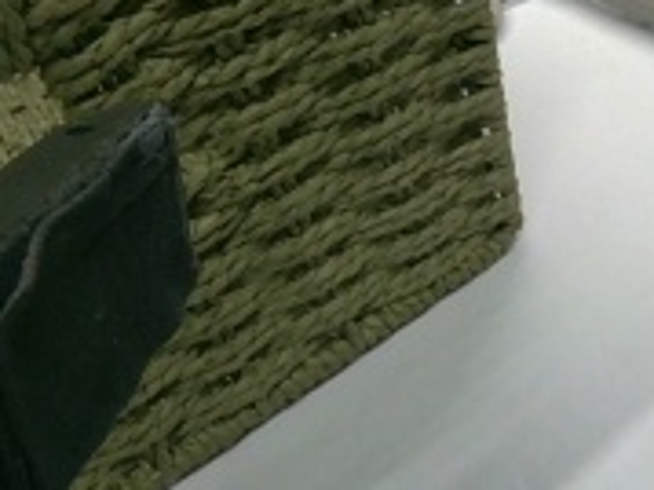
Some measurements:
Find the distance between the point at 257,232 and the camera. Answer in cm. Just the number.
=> 16.5
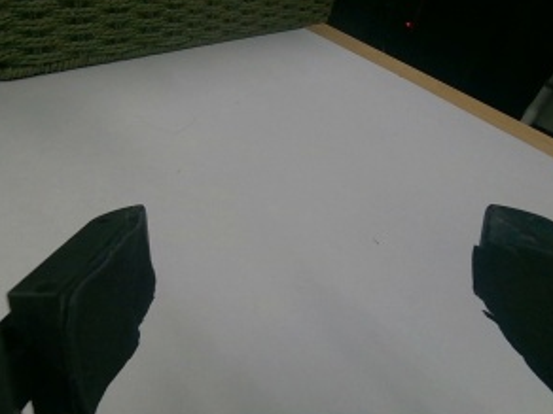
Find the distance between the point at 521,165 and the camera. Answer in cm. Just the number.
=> 33.7
